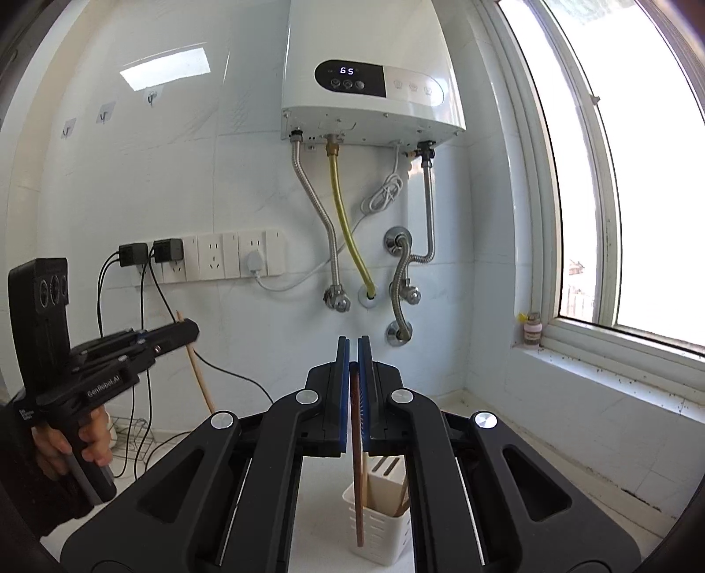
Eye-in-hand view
- point column 492, row 388 / point column 402, row 95 distance (cm): 67.8
- depth order point column 492, row 388 vs point column 226, row 259 - farther: point column 492, row 388
- range point column 571, row 251 to point column 277, row 121 (cm): 69.0
